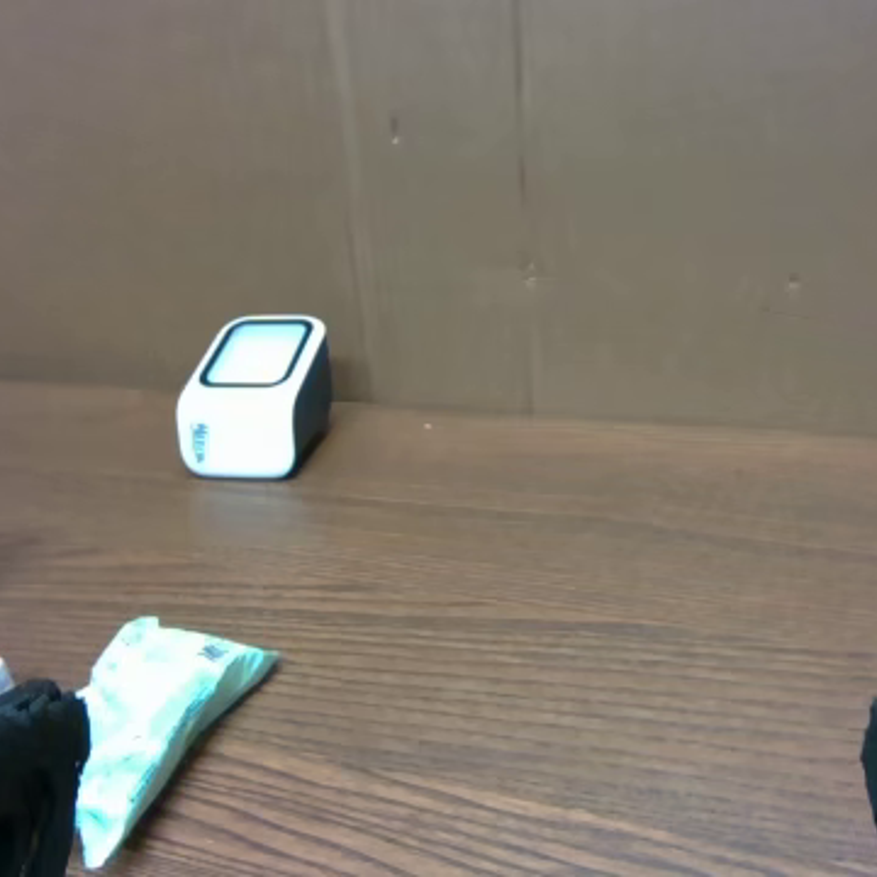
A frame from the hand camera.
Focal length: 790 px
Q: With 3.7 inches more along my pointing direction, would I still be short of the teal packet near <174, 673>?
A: yes
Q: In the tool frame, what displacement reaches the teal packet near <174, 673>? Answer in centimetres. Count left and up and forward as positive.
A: [14, -17, 20]
